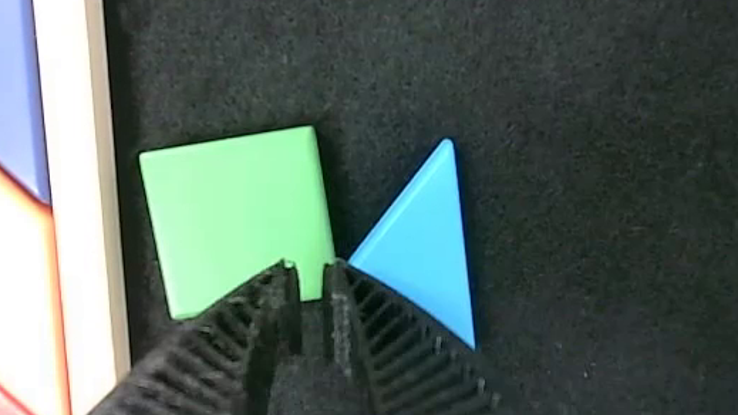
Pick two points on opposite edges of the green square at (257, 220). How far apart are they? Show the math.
Actual span ~ 3.6 cm
Edge pixels: (156, 237), (326, 210)
Span in the image = sqrt((326 - 156)**2 + (237 - 210)**2) = 172 px
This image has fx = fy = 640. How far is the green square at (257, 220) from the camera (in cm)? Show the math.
Distance = focal length * actual span / span in the image = 640 * 3.6 / 172 = 13.4 cm
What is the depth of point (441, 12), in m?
0.137
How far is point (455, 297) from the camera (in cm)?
13.7
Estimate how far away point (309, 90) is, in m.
0.140
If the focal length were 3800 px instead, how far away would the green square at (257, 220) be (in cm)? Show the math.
Distance = focal length * actual span / span in the image = 3800 * 3.6 / 172 = 79.5 cm
